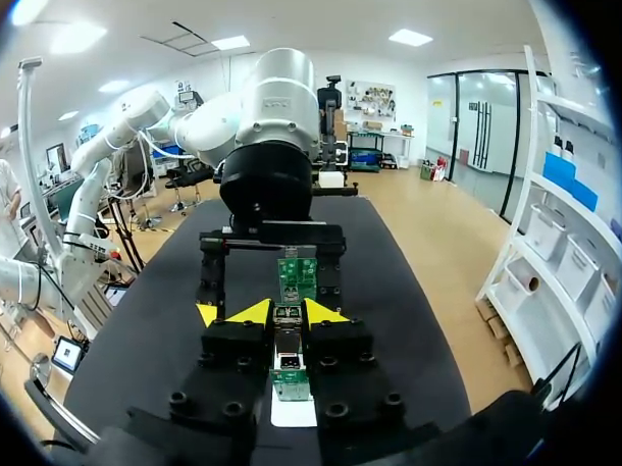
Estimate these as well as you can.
Question: how far is the spot at pixel (407,220) from the spot at pixel (396,369) in real life
Answer: My estimate is 2.18 m.

Question: Is it more than 0.3 m from the camera to the module at (288,368)?
Answer: No.

Question: How far is the module at (288,368) to the spot at pixel (411,165)?
Answer: Close to 5.01 m.

Question: Can you tell how far the spot at pixel (460,227) is from the camera?
Answer: 2.07 m from the camera.

Question: Tell me the distance from the viewpoint to the spot at pixel (165,190).
Answer: I'd say 3.29 m.

Question: Check whether the spot at pixel (202,197) lies at a greater depth than the spot at pixel (411,165).
Answer: No.

Question: which one is more distant the spot at pixel (396,369) or the spot at pixel (403,206)
Answer: That's the spot at pixel (403,206).

Question: From the spot at pixel (202,197), how far is the spot at pixel (460,227)?
Answer: About 3.39 m, straight-line.

